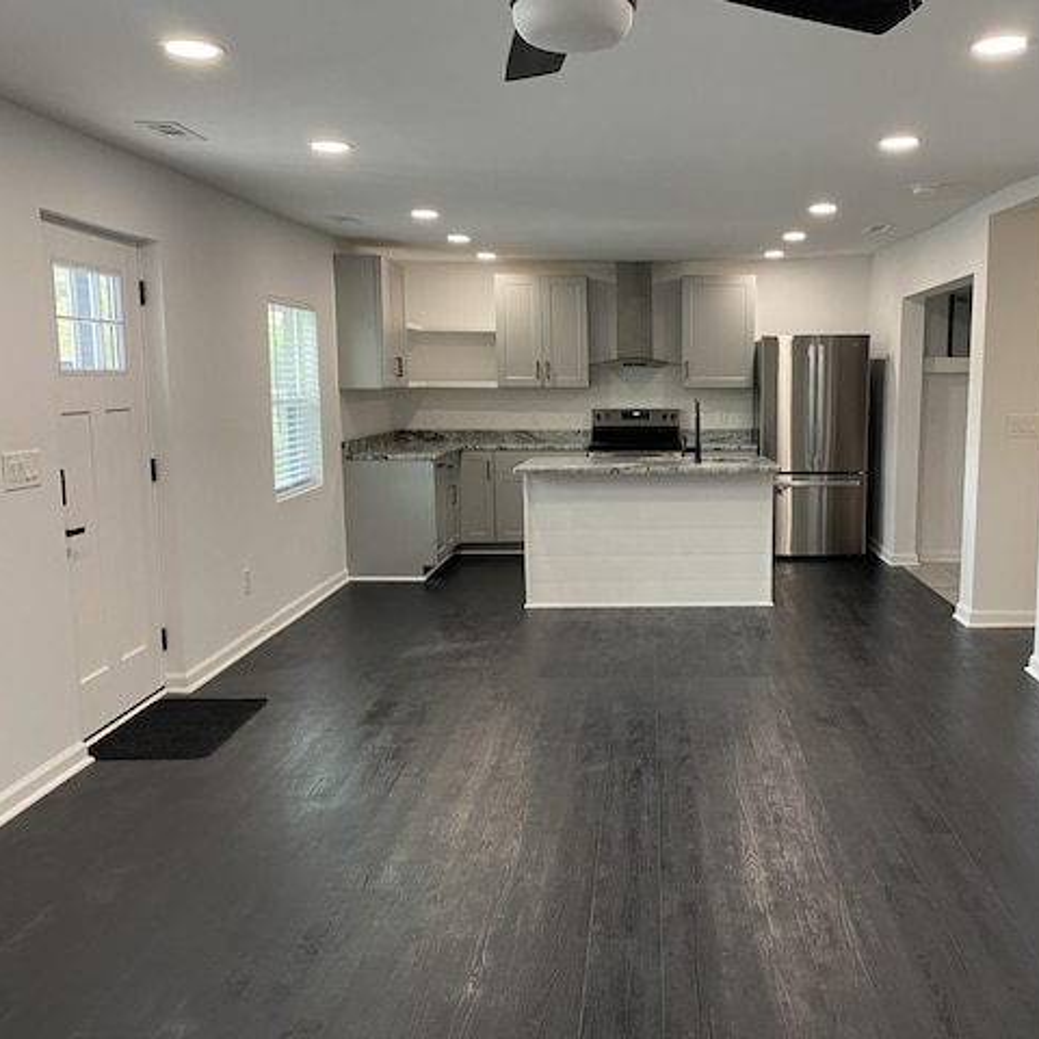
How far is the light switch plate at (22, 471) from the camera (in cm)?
324.4
